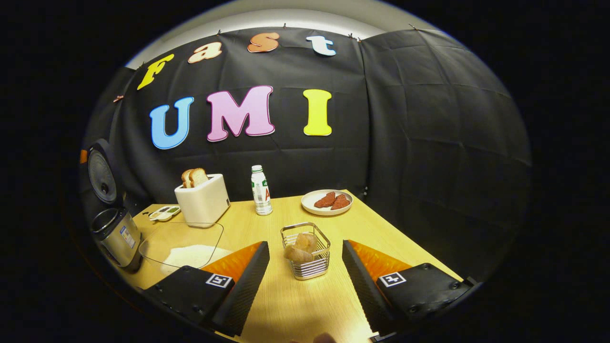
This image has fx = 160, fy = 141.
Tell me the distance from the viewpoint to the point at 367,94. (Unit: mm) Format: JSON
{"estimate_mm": 862}
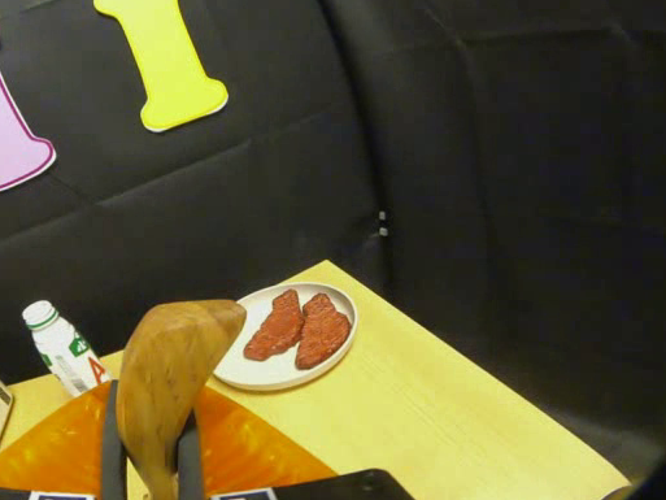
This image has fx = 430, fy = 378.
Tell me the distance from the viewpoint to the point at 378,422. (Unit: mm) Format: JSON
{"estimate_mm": 401}
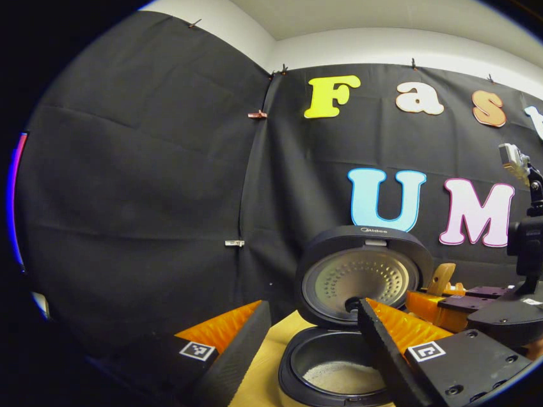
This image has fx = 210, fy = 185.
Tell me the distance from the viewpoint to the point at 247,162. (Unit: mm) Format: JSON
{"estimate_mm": 1007}
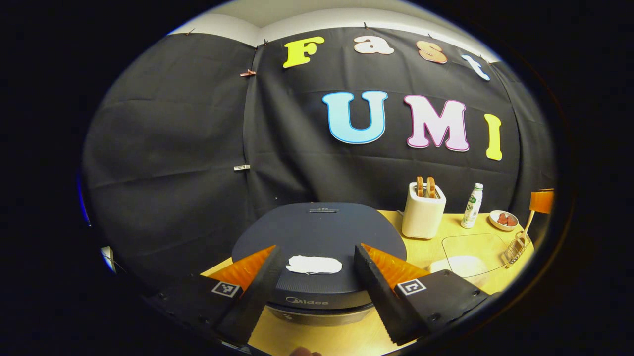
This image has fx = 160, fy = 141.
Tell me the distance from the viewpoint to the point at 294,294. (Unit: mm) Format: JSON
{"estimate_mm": 105}
